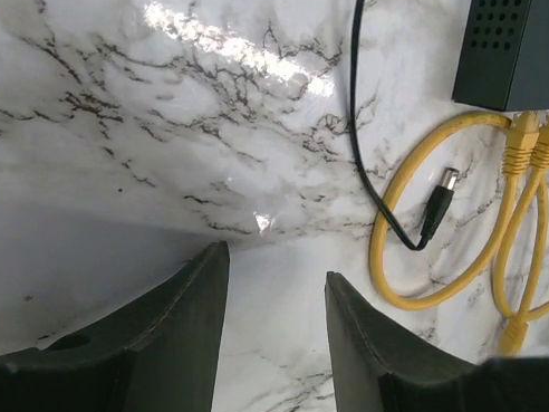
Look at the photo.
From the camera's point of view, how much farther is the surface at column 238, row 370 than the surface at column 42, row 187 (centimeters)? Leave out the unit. 6.1
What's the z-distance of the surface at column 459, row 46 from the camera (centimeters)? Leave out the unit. 18.0
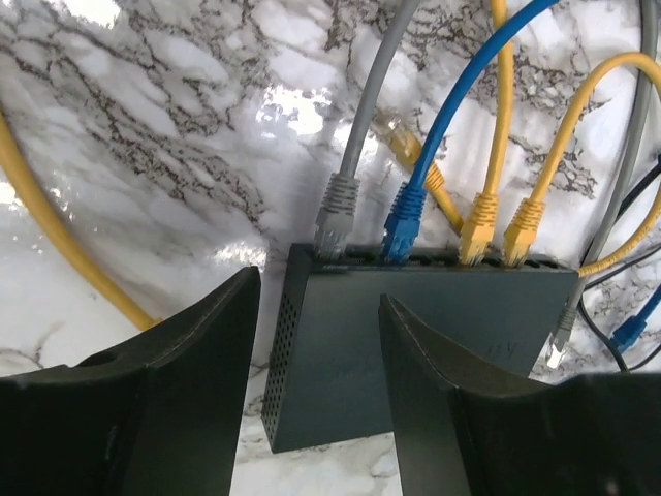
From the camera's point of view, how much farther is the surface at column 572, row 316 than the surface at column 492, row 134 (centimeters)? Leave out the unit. 7.4
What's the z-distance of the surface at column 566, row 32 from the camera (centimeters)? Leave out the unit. 18.9
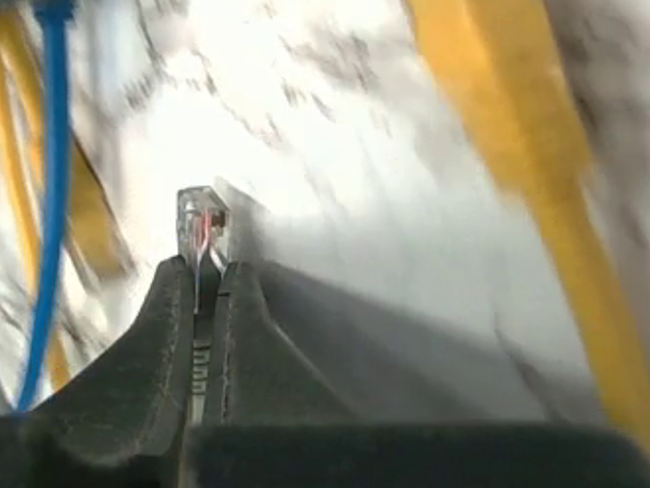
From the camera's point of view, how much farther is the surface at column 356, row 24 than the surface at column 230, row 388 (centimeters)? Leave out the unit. 2.7
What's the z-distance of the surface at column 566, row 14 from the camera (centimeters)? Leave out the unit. 8.9
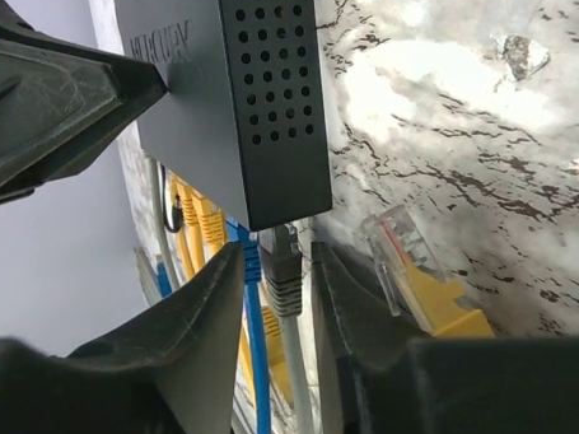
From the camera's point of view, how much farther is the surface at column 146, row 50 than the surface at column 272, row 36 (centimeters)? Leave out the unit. 7.4
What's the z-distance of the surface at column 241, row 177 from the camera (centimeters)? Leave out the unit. 12.6
